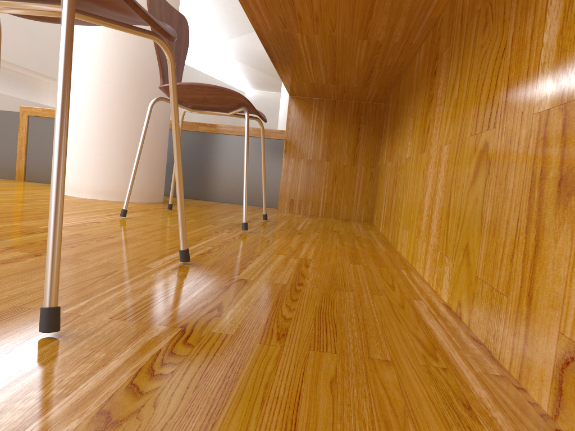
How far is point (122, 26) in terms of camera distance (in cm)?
70

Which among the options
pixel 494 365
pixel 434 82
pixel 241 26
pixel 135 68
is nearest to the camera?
pixel 494 365

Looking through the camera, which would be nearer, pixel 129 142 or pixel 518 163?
pixel 518 163

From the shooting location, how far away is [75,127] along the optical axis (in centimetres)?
204

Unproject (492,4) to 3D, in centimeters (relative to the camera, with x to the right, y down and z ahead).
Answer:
(28, -29, 68)

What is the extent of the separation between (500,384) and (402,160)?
108cm

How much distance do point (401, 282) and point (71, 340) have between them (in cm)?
59

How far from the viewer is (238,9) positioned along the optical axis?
23.8ft

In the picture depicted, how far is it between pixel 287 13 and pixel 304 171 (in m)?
1.21

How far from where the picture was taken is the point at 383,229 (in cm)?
180

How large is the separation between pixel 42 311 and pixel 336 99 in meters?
2.03

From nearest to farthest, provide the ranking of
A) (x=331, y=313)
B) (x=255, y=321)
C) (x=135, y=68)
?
(x=255, y=321), (x=331, y=313), (x=135, y=68)

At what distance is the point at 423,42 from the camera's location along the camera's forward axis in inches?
51.1

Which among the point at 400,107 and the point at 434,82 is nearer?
the point at 434,82

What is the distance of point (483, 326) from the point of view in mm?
575

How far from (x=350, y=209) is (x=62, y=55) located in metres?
1.95

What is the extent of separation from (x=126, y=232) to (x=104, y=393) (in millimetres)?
854

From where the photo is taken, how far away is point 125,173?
6.69ft

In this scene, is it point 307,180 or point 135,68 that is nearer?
point 135,68

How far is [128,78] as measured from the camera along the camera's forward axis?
2005 millimetres

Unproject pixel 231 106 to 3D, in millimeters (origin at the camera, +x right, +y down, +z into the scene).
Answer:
(-173, -336, 1530)

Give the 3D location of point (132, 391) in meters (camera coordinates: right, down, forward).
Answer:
(-0.11, 0.13, 0.36)

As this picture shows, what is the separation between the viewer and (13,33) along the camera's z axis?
13.0 feet
